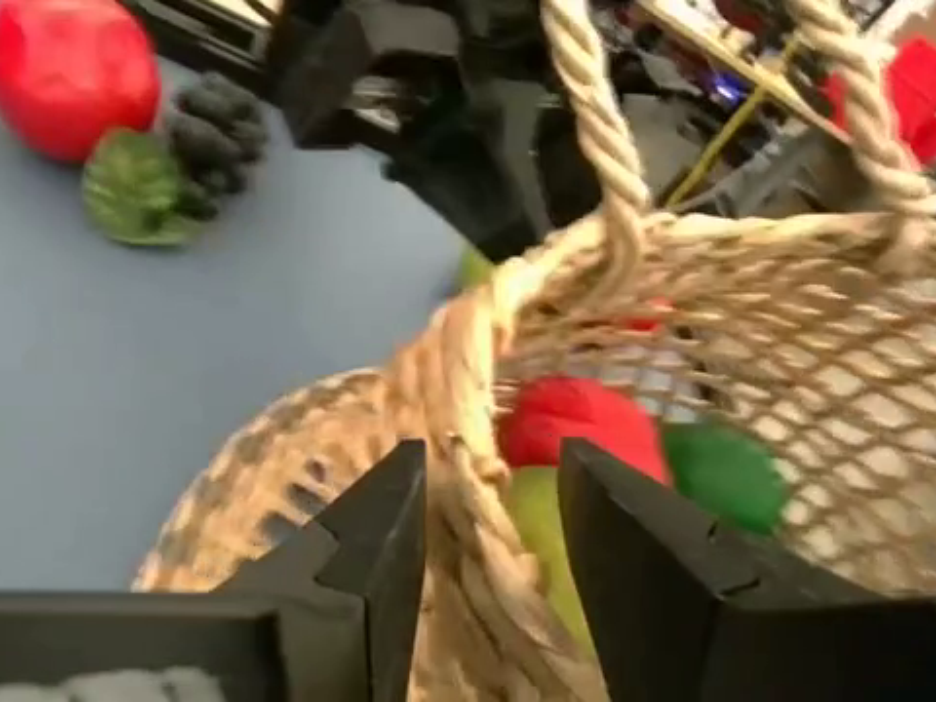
What forward distance along the gripper's pointing direction separates the fingertips from the red fruit at (69,51) in centimeters?
Around 21.1 cm forward.

Should the hand be moved left or right to match up with the red fruit at (69,51)?
For the red fruit at (69,51), it's left.

How far vertically does the red fruit at (69,51) sit from the gripper's forward line, in the gripper's own frame in centimeters?
That's 8.4 cm up, gripper frame.

